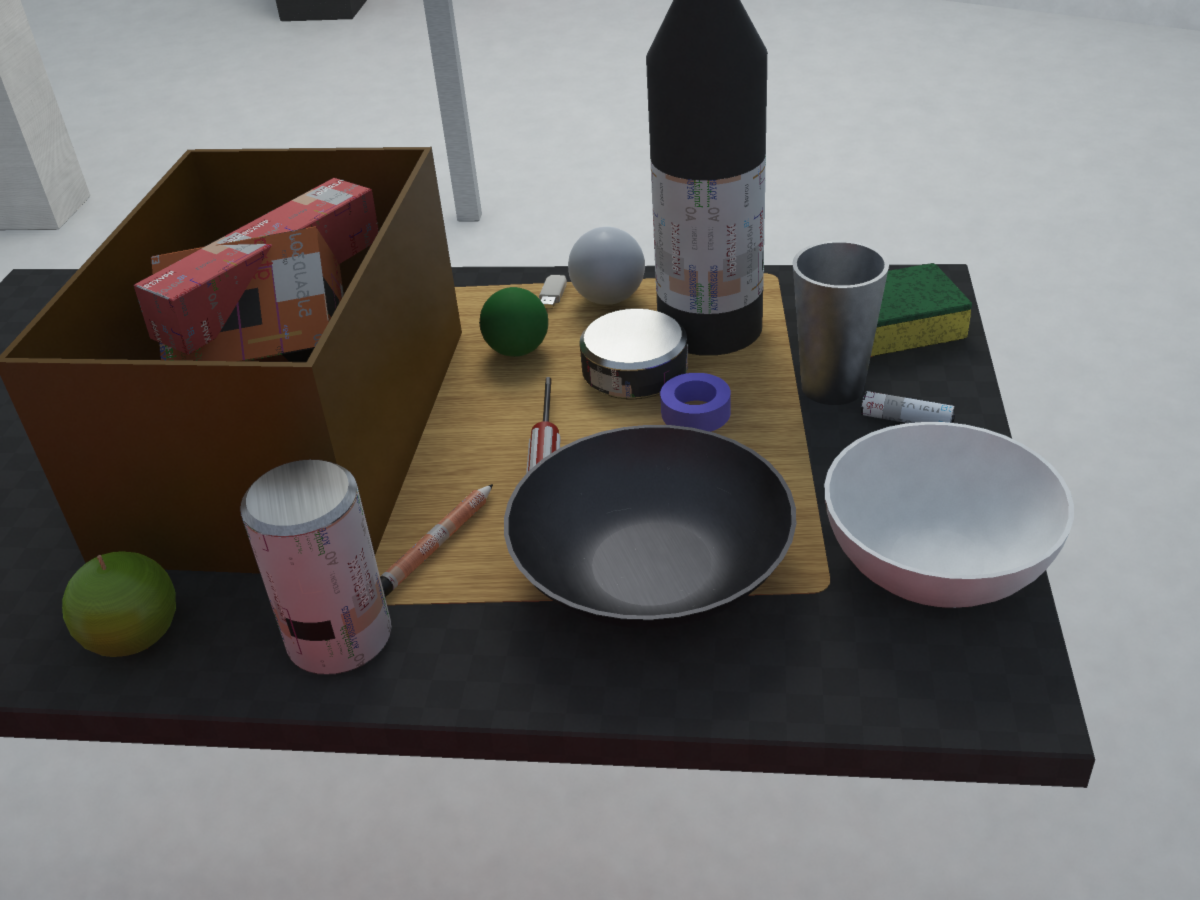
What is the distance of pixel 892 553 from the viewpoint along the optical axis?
0.785m

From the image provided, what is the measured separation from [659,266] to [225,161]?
0.354 metres

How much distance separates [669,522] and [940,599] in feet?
0.637

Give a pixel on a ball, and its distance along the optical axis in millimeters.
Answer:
(513,321), 962 millimeters

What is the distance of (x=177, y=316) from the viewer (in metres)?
0.791

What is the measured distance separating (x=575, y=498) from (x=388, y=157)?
320mm

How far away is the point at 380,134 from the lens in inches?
113.67

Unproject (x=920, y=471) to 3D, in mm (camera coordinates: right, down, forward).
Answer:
(216, 14, 812)

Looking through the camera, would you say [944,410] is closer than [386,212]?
Yes

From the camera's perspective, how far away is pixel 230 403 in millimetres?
724

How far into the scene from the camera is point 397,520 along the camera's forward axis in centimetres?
84.8

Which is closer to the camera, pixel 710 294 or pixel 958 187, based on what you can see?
pixel 710 294

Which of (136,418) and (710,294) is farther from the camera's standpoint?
(710,294)

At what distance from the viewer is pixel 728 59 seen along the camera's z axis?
839 mm

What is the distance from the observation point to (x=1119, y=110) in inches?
106.86

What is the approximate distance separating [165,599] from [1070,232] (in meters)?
2.006

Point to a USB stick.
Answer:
(553, 290)

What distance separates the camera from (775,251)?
2.319 metres

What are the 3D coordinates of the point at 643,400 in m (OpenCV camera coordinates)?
(0.034, -0.039, 0.941)
